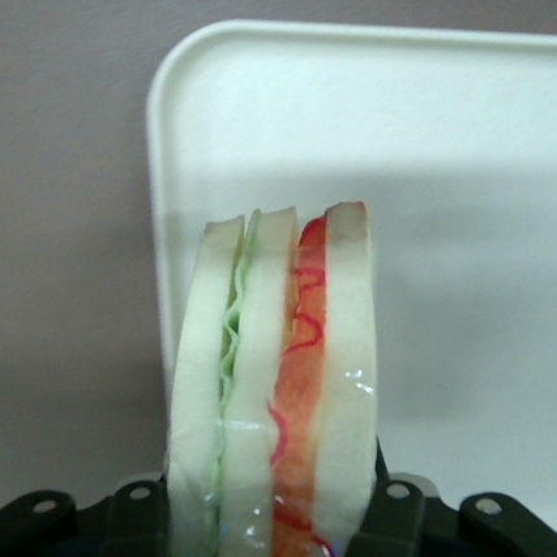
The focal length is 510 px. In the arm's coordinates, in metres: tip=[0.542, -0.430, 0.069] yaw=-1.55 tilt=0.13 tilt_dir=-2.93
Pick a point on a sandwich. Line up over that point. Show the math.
Sandwich: at (275, 395)
Where the gripper would land: (293, 357)
Offset right in the image: about 0.000 m
Offset up in the image: about 0.041 m (as if seen from straight overhead; perspective puts the point's pixel below the landing spot)
Image right, in the arm's axes = (cos(yaw), sin(yaw)) = (cos(-1.55), sin(-1.55)) = (0.021, -1.000)
Image up, in the arm's axes = (-sin(yaw), cos(yaw)) = (1.000, 0.021)
Move = offset right * image right + offset up * image up = 0.000 * (0.021, -1.000) + 0.041 * (1.000, 0.021) = (0.041, 0.001) m
New position = tip + move = (0.542, -0.430) + (0.041, 0.001) = (0.583, -0.429) m
Length of the move = sqrt(0.041^2 + 0.001^2) = 0.041 m
Lined up before moving (within 0.02 m)? 0.041 >= 0.02, so no
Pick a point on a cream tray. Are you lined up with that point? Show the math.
Cream tray: at (531, 227)
Where the gripper would land: (293, 357)
Offset right in the image: about 0.101 m
Offset up in the image: about 0.058 m
Image right, in the arm's axes = (cos(yaw), sin(yaw)) = (cos(-1.55), sin(-1.55)) = (0.021, -1.000)
Image up, in the arm's axes = (-sin(yaw), cos(yaw)) = (1.000, 0.021)
Move = offset right * image right + offset up * image up = 0.101 * (0.021, -1.000) + 0.058 * (1.000, 0.021) = (0.060, -0.100) m
New position = tip + move = (0.542, -0.430) + (0.060, -0.100) = (0.602, -0.530) m
Length of the move = sqrt(0.060^2 + (-0.100)^2) = 0.117 m
Lined up (within 0.02 m)? 0.117 >= 0.02, so no
